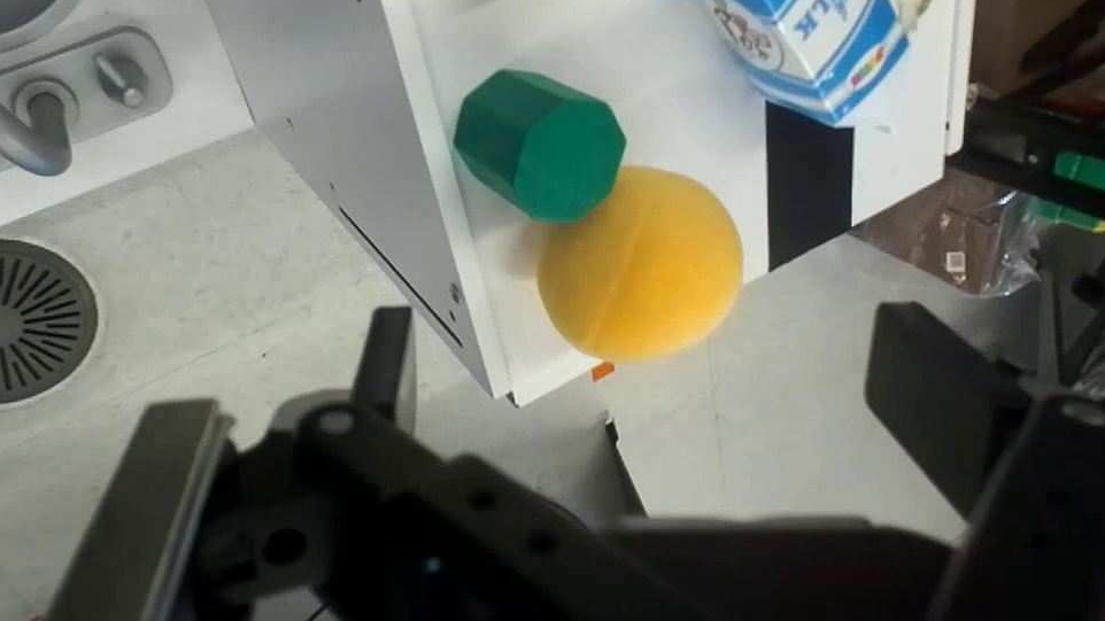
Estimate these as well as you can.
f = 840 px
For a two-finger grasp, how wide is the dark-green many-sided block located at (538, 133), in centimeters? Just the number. 5.2
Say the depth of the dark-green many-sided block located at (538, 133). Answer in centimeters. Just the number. 23.7
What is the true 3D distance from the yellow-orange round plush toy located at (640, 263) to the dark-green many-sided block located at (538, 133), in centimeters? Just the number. 5.7
